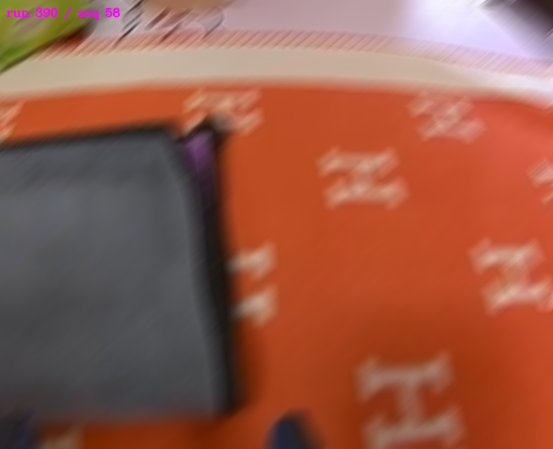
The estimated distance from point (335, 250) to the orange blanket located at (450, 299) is 2.8 inches.
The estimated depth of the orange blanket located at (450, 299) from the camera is 10.9 inches.
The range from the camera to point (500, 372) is 9.8 inches.
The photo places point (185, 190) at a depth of 11.3 inches.
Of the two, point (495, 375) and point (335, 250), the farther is point (335, 250).
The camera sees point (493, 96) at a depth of 17.0 inches.
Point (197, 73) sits 15.5 inches from the camera.
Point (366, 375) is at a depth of 9.4 inches.
